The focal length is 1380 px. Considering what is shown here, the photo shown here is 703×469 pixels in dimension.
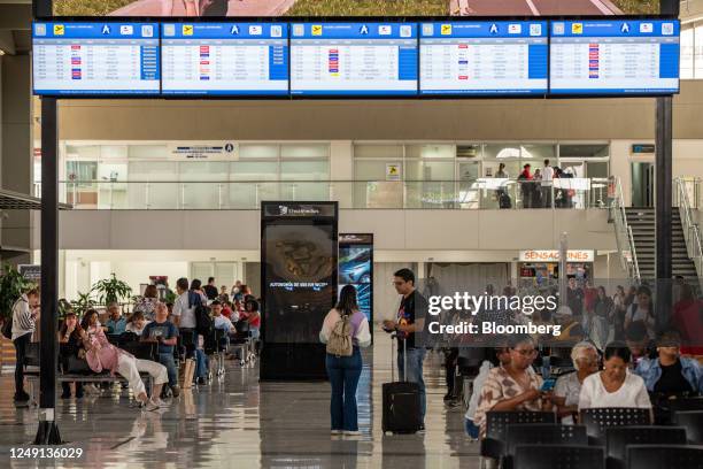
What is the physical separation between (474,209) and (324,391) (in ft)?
58.2

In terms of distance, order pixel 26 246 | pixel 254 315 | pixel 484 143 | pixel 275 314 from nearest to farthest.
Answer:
pixel 275 314
pixel 254 315
pixel 26 246
pixel 484 143

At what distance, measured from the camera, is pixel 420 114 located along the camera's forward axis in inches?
1788

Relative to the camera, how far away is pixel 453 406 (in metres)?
19.3

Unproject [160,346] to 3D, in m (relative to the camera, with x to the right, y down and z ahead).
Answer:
(-2.77, 1.62, 19.94)

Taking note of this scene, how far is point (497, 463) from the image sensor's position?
10.1m

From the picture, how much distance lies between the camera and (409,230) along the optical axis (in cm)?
3956

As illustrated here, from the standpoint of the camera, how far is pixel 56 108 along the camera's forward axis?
14062 mm

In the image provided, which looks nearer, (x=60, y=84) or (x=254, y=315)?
(x=60, y=84)

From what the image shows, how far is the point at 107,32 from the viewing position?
13.8 m

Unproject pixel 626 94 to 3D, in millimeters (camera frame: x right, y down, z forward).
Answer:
(2744, -1392, 13727)

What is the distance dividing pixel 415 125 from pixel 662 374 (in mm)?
32867

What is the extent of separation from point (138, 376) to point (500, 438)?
9.55m

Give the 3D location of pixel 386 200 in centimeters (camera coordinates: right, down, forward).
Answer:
(100, -97, 3922)

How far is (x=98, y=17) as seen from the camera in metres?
13.9

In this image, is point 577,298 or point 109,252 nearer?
point 577,298

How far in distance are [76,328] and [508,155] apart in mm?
27901

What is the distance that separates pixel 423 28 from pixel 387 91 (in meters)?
0.74

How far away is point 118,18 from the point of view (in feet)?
45.4

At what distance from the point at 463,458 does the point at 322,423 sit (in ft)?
11.9

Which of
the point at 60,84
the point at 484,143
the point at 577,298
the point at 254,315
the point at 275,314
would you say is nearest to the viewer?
the point at 60,84

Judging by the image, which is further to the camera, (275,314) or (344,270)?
(344,270)

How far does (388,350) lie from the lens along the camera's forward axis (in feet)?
116
